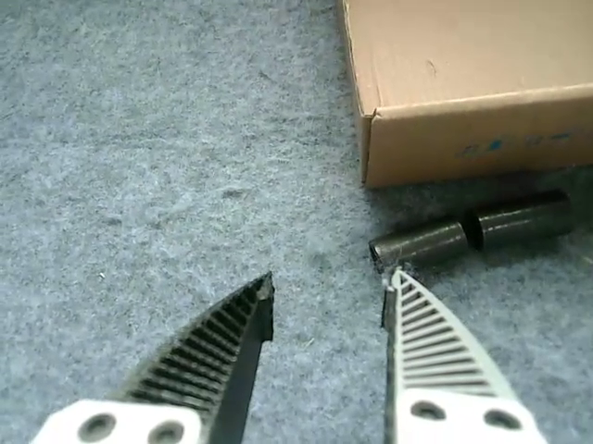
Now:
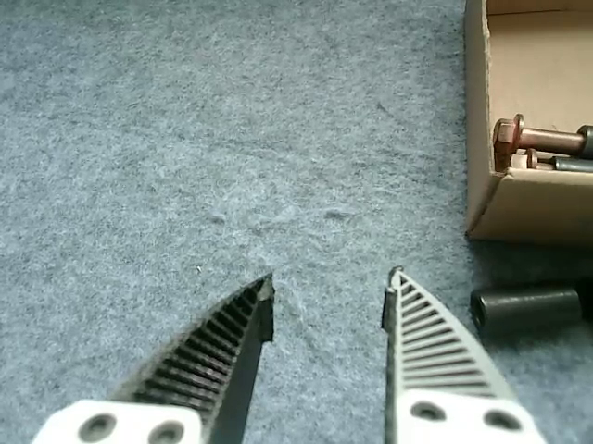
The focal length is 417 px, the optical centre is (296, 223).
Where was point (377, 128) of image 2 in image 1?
[262, 97]
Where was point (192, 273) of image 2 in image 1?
[95, 281]
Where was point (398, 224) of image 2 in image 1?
[295, 190]
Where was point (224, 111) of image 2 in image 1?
[105, 106]
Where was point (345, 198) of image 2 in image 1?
[239, 174]
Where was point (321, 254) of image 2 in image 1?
[223, 235]
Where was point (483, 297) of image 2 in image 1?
[377, 245]
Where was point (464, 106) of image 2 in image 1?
[344, 59]
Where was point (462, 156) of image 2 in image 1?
[348, 110]
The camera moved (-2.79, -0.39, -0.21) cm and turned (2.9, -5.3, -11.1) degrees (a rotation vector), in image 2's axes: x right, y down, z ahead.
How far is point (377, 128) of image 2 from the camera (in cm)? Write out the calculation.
In image 1: (262, 97)
Lens distortion: small
Without the rotation = (262, 97) rotated by (-2.9, 5.3, 11.1) degrees = (323, 119)
Parallax in x = 323 - 377 = -54 px
Pixels from centre = 323 - 296 = 27 px
Depth = (focal length * move right - pixels from centre * move ahead) / parallax = (417 * (-2.79) - 27 * (-0.21)) / (-54) = (-1163.43 - (-5.67)) / (-54) = -1157.76 / (-54) = 21.4 cm
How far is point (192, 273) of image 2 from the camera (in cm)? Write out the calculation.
In image 1: (95, 281)
Lens distortion: small
Without the rotation = (95, 281) rotated by (-2.9, 5.3, 11.1) degrees = (130, 265)
Parallax in x = 130 - 192 = -62 px
Pixels from centre = 130 - 296 = -166 px
Depth = (focal length * move right - pixels from centre * move ahead) / parallax = (417 * (-2.79) - (-166) * (-0.21)) / (-62) = (-1163.43 - 34.86) / (-62) = -1198.29 / (-62) = 19.3 cm
